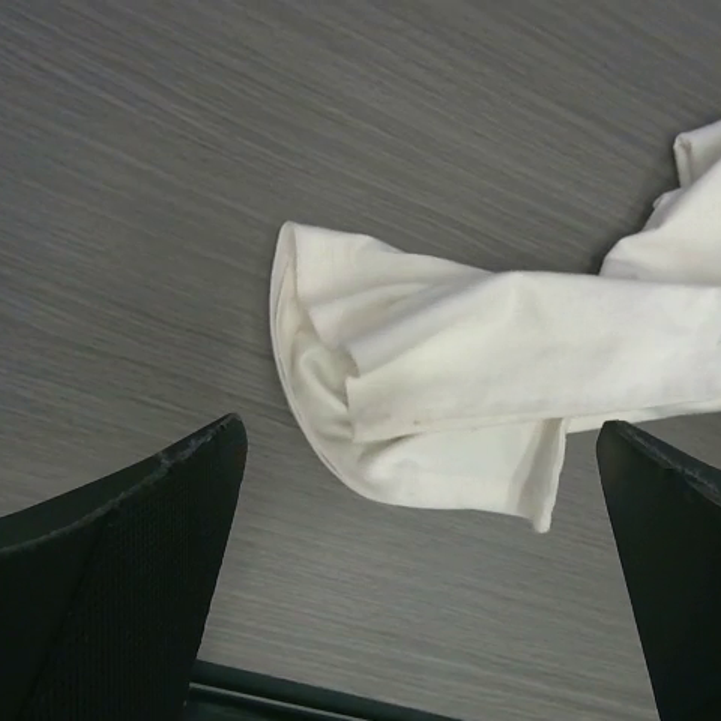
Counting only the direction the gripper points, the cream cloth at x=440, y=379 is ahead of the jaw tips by 0.114 meters.
